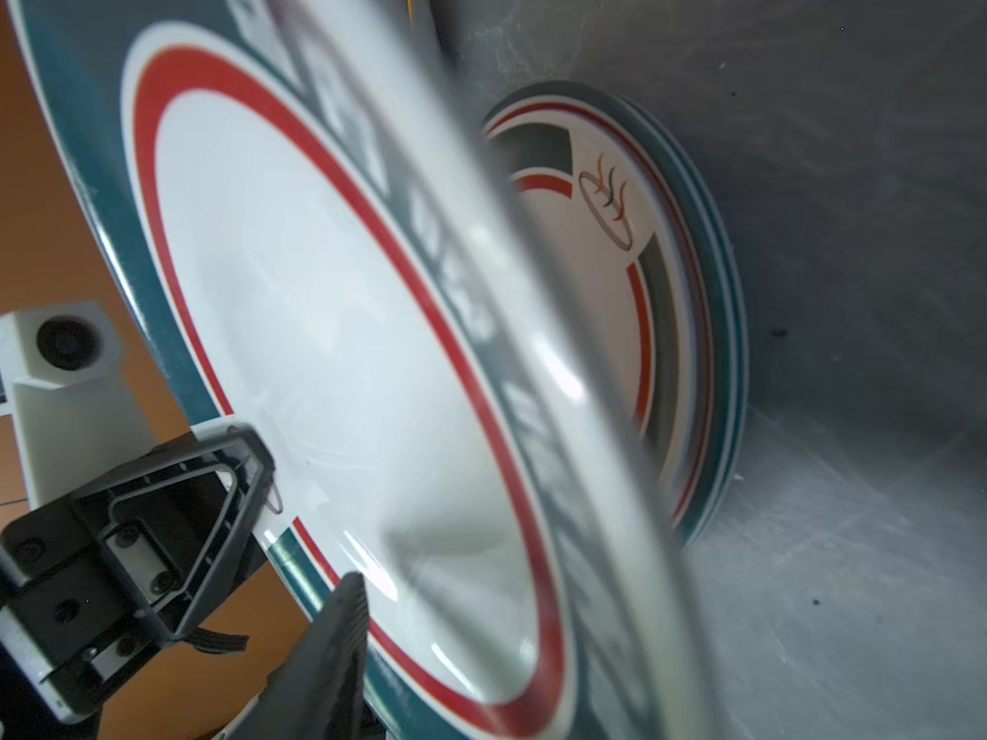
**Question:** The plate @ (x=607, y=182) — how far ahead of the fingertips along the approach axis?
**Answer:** ~3.5 inches.

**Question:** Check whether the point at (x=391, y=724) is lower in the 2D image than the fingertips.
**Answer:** Yes.

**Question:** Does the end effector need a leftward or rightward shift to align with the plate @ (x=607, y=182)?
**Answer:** Right.

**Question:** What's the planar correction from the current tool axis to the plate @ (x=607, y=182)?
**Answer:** Right 1.7 inches, then up 2.9 inches.

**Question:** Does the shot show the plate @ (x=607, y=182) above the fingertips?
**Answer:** Yes.

